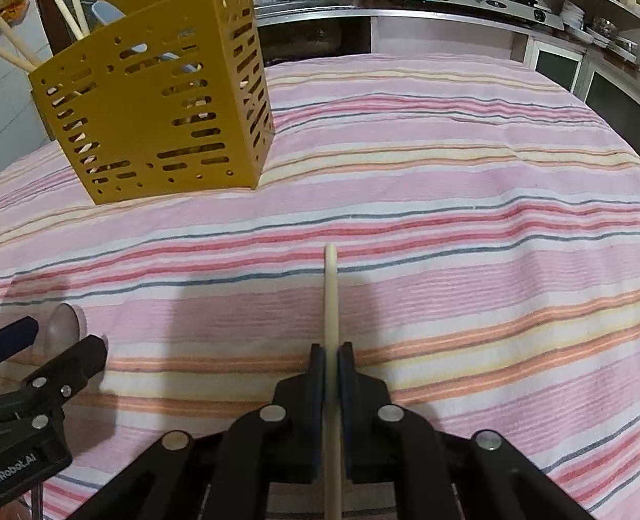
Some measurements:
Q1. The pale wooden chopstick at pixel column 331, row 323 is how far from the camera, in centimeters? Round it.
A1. 13 cm

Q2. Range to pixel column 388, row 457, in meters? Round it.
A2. 0.07 m

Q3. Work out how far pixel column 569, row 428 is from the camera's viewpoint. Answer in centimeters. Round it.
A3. 8 cm

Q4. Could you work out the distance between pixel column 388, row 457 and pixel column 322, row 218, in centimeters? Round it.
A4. 13 cm

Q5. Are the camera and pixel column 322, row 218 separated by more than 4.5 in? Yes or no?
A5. Yes

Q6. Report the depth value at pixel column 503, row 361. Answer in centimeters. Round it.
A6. 11 cm

